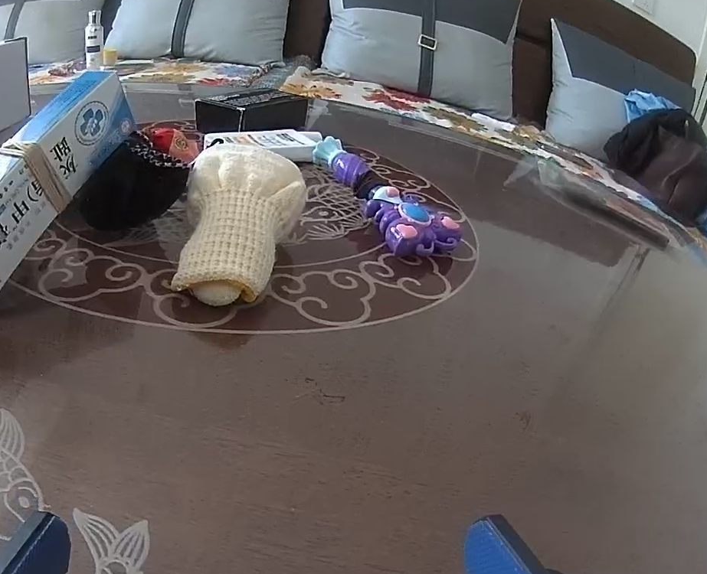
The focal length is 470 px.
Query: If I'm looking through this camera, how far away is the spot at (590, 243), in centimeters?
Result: 40
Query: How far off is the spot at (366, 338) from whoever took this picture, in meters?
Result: 0.21
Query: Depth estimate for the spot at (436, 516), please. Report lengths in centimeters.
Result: 14
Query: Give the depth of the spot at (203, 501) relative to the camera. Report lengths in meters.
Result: 0.13
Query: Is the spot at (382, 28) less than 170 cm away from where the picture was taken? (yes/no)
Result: yes
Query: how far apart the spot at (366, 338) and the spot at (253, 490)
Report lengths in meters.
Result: 0.09
